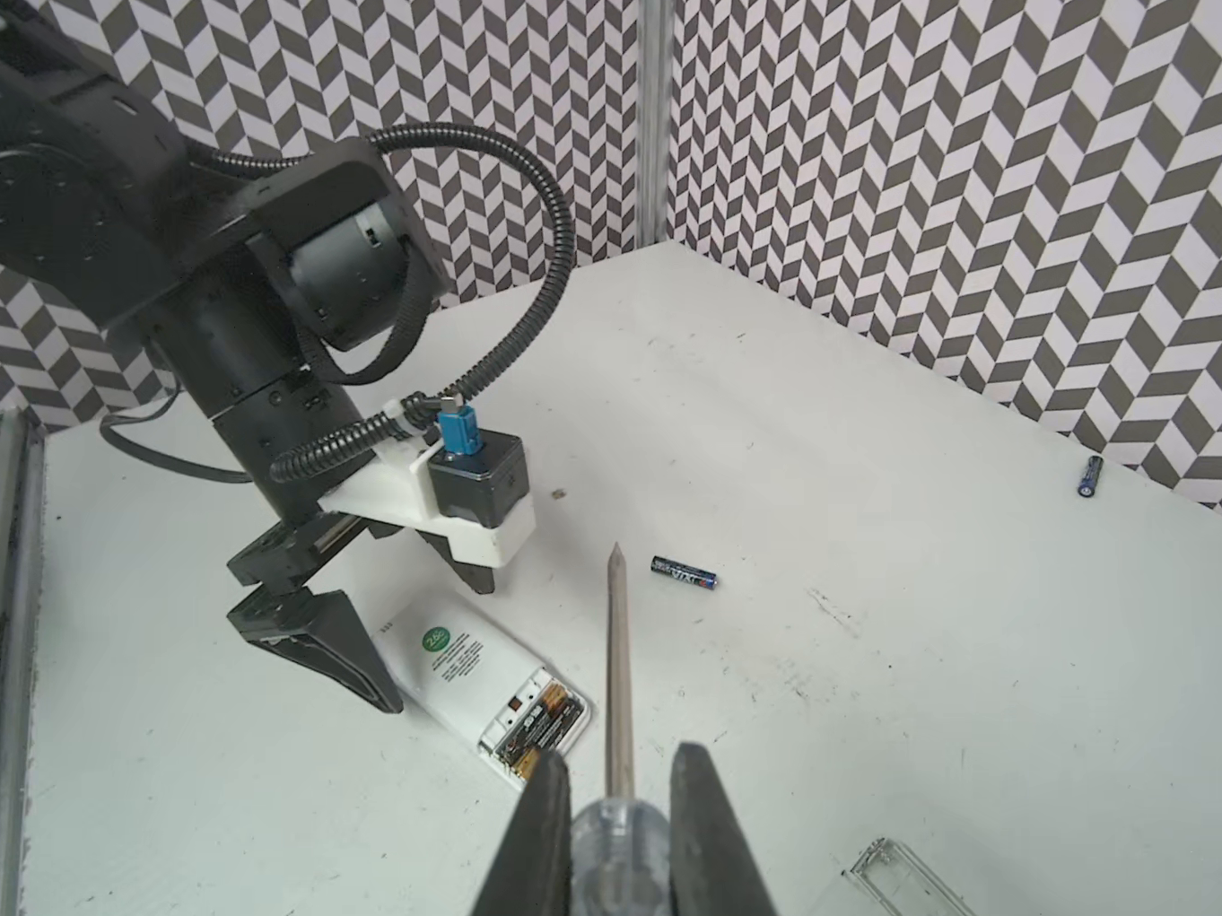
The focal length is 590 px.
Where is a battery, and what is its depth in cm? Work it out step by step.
Position in the image: (663, 566)
Edge pixels: (651, 562), (716, 583)
Apparent size = √((716 − 651)² + (583 − 562)²) = 68 px
Real size ≈ 4.2 cm
Depth = focal length × real size / apparent size = 590 × 4.2 / 68 = 36.4 cm
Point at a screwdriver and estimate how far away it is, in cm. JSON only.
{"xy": [622, 839], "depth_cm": 7.2}
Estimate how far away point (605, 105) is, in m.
0.748
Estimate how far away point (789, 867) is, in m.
0.265
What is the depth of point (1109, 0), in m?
0.393
